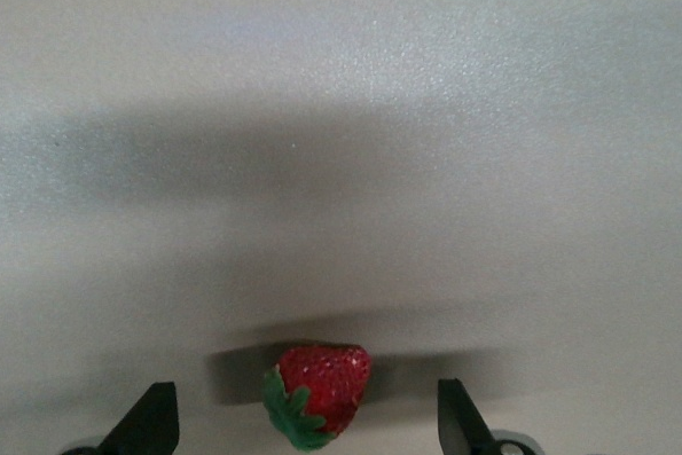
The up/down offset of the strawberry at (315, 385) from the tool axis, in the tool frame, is 0.5 in up.
